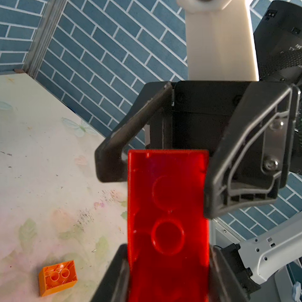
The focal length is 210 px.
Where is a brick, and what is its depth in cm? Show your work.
Position in the image: (169, 219)
Edge pixels: (127, 225), (208, 225)
Size in pixels = 208 - 127 = 81 px
Physical size ≈ 3.0 cm
Depth = focal length * physical size / size in pixels = 210 * 3.0 / 81 = 7.8 cm
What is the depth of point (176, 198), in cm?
7.9
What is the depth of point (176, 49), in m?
0.614
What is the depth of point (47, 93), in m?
0.677
